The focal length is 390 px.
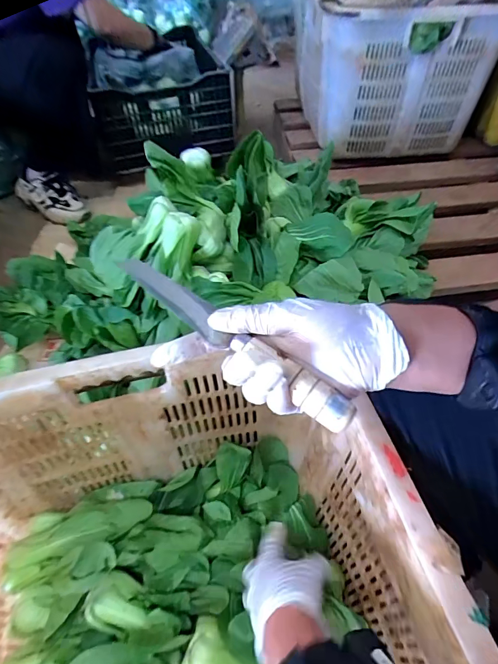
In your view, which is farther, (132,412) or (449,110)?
(449,110)

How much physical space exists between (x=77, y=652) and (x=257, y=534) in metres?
0.240

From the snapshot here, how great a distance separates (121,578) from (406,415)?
403mm

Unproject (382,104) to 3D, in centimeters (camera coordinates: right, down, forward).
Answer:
(34.1, -58.0, 98.8)

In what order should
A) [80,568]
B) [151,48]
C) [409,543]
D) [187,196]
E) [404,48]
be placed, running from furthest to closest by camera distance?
[151,48] → [404,48] → [187,196] → [80,568] → [409,543]

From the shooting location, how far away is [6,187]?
1134 mm

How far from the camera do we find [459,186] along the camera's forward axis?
3.413 feet

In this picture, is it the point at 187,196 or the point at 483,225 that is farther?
the point at 483,225

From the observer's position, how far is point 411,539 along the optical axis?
29.0 centimetres

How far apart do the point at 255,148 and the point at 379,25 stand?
0.553 meters

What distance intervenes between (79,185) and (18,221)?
20.6 centimetres

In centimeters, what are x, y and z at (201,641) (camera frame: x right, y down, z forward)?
(-5.5, 36.3, 45.4)

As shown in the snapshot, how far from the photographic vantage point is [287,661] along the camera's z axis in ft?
0.859

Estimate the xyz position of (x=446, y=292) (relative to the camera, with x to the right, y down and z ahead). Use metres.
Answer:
(0.407, -0.081, 0.796)

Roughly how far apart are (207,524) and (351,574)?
19.7 cm

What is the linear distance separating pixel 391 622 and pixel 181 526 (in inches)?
10.93

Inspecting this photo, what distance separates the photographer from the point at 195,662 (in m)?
0.447

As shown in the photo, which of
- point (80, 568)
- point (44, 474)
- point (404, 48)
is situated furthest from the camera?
point (404, 48)

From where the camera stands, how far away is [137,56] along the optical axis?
1005mm

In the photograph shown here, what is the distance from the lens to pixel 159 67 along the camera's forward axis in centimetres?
103.4

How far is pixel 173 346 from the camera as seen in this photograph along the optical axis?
263 millimetres

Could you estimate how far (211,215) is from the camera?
58.7cm

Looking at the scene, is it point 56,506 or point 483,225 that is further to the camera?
point 483,225
